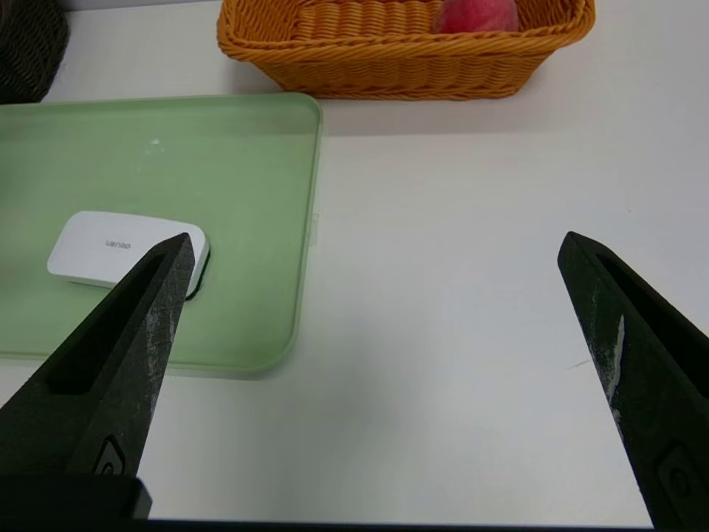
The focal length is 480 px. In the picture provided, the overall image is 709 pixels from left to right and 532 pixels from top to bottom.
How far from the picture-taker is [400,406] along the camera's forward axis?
1.079 ft

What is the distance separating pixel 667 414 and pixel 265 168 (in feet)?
1.278

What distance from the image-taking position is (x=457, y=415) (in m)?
0.323

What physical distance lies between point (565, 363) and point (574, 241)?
247 millimetres

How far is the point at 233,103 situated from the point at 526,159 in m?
0.276

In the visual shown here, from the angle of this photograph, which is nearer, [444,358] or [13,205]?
[444,358]

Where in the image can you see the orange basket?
[403,51]

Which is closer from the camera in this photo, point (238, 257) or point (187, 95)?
point (238, 257)

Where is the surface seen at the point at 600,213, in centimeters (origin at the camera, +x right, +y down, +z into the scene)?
(19.1, -4.1, 38.1)

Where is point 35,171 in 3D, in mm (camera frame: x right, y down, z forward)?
(-314, -93, 455)

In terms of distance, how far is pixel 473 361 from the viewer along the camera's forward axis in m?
0.338

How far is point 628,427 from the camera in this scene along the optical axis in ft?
0.298

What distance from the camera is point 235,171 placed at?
431mm

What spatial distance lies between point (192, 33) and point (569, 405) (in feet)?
1.706

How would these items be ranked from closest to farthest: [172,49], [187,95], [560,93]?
[560,93], [187,95], [172,49]

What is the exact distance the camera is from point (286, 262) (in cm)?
38.5

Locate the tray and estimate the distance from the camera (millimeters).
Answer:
[271, 221], 403 millimeters

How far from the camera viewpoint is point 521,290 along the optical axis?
0.358 meters

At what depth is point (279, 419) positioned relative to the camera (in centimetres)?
33.2
